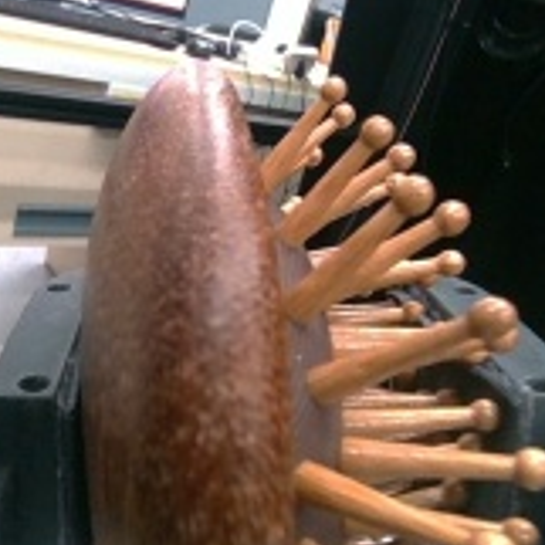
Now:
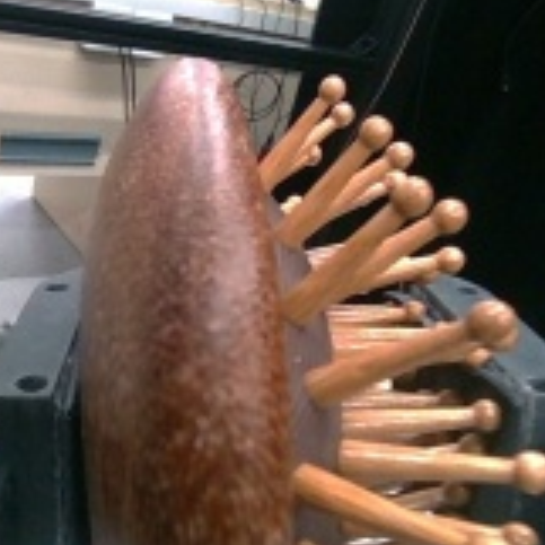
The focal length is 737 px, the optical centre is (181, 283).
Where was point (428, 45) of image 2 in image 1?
[430, 124]
